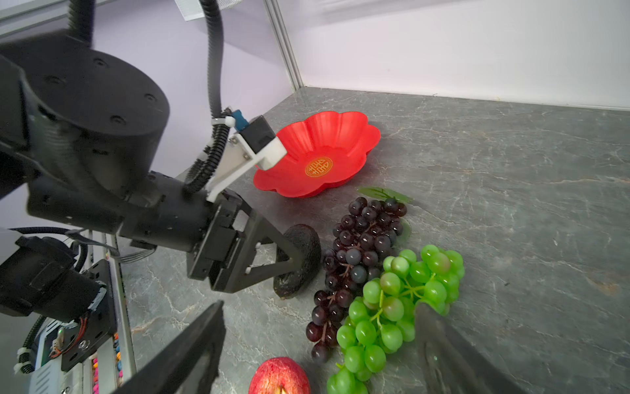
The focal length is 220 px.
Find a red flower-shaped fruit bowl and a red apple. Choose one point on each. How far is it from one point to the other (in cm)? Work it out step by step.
Red flower-shaped fruit bowl: at (327, 136), depth ≈ 50.3 cm
Red apple: at (280, 375), depth ≈ 19.4 cm
Difference across the image ≈ 27.3 cm
Depth difference = 50.3 - 19.4 = 30.9 cm
Straight-line distance = sqrt(difference across the image^2 + depth difference^2) = sqrt(27.3^2 + 30.9^2) = 41.2 cm
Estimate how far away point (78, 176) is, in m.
0.121
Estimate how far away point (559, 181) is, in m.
0.287
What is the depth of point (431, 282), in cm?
20.3
